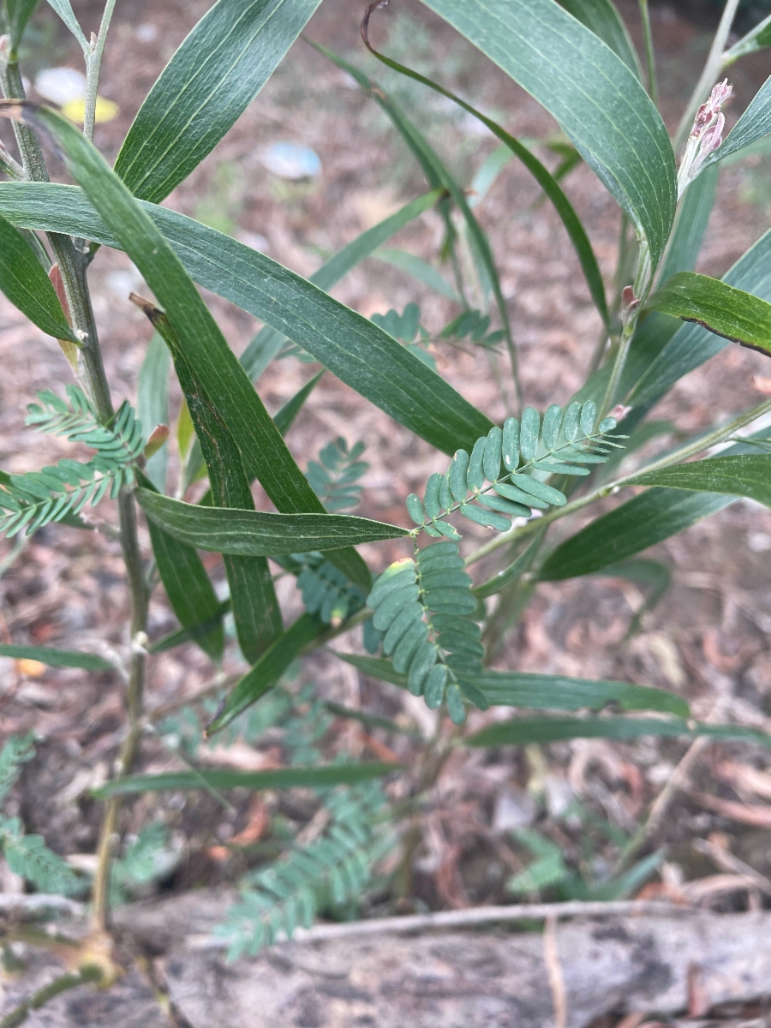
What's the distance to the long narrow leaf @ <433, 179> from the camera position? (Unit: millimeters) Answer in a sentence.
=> The long narrow leaf @ <433, 179> is at a depth of 266 millimeters.
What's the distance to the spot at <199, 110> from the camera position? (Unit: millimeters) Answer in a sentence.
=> The spot at <199, 110> is at a depth of 180 millimeters.
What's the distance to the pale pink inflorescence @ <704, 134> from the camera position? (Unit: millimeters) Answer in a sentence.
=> The pale pink inflorescence @ <704, 134> is at a depth of 174 millimeters.
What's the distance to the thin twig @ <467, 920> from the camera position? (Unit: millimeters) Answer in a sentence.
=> The thin twig @ <467, 920> is at a depth of 326 millimeters.
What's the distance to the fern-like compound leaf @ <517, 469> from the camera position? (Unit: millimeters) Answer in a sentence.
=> The fern-like compound leaf @ <517, 469> is at a depth of 186 millimeters.
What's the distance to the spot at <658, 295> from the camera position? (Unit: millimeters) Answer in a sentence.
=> The spot at <658, 295> is at a depth of 185 millimeters.
